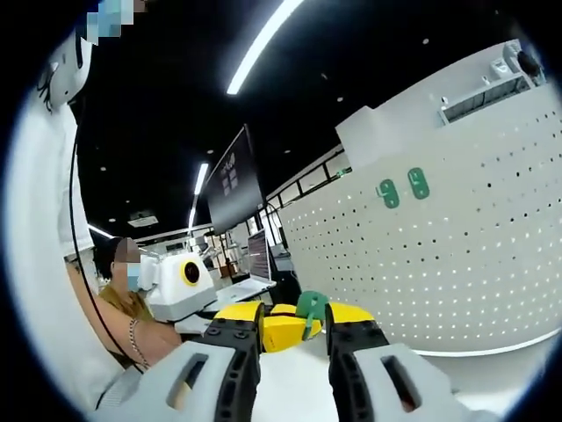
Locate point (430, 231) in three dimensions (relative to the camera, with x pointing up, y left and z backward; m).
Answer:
(-0.022, -0.198, -0.210)

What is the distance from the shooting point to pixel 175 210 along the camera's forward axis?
433.2 centimetres

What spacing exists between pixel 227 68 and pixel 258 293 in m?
2.121

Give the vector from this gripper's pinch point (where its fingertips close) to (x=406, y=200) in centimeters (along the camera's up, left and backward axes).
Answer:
(7.9, -15.7, -10.7)

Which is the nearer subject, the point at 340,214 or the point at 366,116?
the point at 340,214

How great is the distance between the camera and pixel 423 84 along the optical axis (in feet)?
5.262

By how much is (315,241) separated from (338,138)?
11.513 ft

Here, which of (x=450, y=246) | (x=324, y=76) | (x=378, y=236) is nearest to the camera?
(x=450, y=246)

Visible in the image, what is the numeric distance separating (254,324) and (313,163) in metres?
4.343

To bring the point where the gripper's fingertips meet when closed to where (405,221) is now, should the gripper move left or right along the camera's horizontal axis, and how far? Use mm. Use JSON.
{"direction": "right", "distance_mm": 160}

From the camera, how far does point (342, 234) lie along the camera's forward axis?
1.139 ft

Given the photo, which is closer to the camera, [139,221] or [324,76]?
[324,76]

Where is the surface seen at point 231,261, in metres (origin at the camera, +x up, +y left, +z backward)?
(-1.097, 1.452, -4.248)

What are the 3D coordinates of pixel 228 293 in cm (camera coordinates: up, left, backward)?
(-37.6, 30.6, -81.8)

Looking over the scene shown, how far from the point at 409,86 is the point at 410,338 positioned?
3204mm

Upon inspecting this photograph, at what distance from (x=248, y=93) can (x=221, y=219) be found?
74.90 inches

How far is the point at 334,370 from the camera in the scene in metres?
0.058

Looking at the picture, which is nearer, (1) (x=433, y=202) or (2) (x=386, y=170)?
(1) (x=433, y=202)

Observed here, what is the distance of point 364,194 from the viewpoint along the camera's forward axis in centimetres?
29.3

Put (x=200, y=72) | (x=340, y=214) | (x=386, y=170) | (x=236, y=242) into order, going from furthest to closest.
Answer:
(x=236, y=242) > (x=200, y=72) > (x=340, y=214) > (x=386, y=170)

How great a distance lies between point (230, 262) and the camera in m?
4.145

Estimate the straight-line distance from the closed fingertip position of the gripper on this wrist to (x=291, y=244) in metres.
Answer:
0.372

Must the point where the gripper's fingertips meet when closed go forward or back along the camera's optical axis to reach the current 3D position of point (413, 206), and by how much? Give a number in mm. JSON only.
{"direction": "forward", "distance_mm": 100}

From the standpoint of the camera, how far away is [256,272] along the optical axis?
931 millimetres

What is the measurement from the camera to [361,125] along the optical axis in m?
2.581

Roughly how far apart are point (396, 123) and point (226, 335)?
294.4cm

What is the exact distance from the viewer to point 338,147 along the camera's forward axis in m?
3.512
